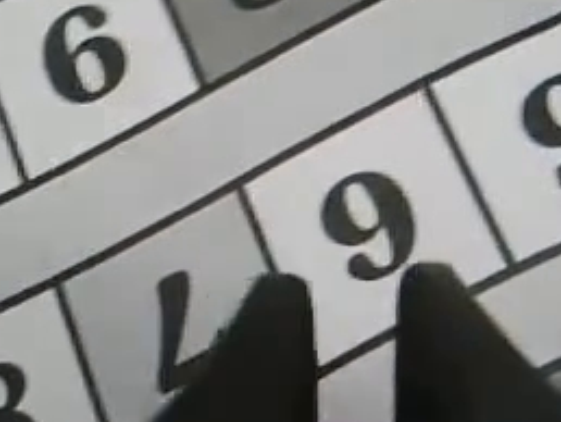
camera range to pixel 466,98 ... 23.7 centimeters
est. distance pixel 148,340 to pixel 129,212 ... 2.9 centimeters
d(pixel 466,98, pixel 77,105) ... 9.2 centimeters
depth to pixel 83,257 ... 25.1 centimeters
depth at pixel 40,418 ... 24.8 centimeters
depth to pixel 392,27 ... 24.3 centimeters
